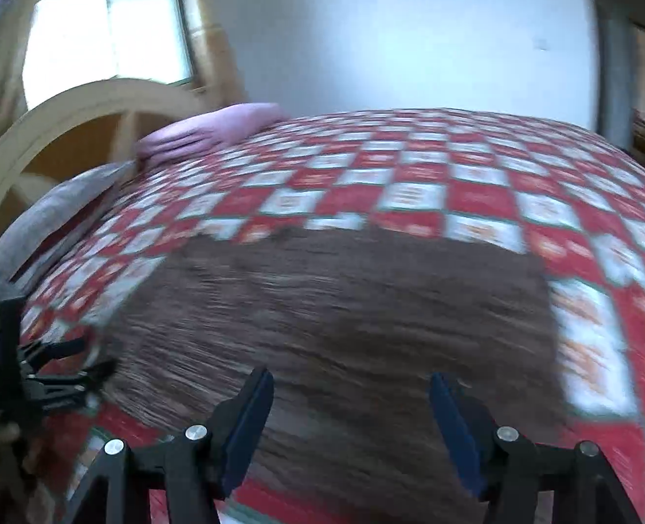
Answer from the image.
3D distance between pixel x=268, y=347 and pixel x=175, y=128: 121.4 centimetres.
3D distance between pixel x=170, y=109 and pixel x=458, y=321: 164.8 centimetres.
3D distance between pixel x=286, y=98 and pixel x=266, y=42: 50.2 centimetres.
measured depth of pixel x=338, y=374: 19.2 centimetres.
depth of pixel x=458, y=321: 20.1 centimetres.
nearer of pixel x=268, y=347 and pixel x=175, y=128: Pixel x=268, y=347.
